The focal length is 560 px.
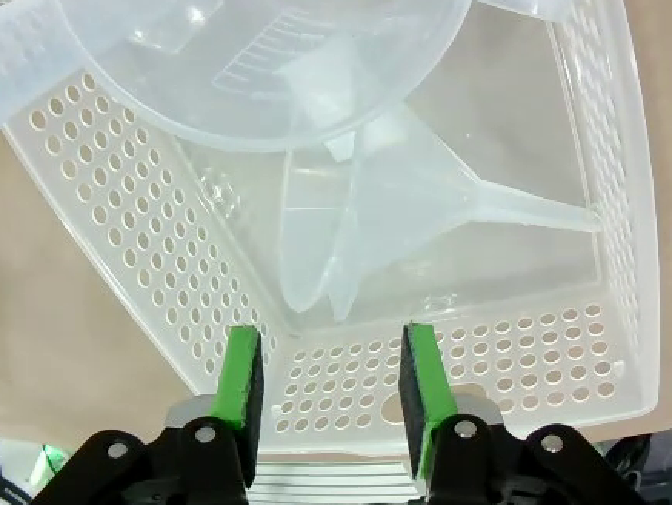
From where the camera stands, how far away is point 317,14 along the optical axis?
0.214 m

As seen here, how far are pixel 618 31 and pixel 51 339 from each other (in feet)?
1.431

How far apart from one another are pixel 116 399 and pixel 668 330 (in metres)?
0.420

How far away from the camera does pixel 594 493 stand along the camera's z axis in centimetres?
8.6

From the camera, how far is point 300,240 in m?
0.291

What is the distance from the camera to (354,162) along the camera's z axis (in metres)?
0.256

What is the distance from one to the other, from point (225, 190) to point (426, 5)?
0.139 m

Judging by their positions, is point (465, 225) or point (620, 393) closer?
point (620, 393)

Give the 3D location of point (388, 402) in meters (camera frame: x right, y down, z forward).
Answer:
(0.027, 0.077, 0.276)

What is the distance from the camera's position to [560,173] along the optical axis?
9.36 inches

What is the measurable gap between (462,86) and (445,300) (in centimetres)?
12.1

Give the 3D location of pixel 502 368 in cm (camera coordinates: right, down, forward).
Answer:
(8.2, 5.8, 26.3)

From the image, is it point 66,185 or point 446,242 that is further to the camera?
point 446,242

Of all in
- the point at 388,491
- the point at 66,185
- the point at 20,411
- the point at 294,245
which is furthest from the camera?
the point at 388,491

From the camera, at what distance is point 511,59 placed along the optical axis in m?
0.211

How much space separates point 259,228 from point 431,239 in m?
0.090

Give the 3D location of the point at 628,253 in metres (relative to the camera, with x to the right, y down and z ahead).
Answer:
(0.110, 0.002, 0.190)

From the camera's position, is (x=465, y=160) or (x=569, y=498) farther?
(x=465, y=160)

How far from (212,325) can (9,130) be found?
0.140m

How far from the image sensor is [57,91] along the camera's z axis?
0.658ft

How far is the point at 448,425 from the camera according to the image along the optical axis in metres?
0.107

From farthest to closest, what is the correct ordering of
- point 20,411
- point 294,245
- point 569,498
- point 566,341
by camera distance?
point 20,411
point 294,245
point 566,341
point 569,498

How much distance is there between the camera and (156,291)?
0.803 feet
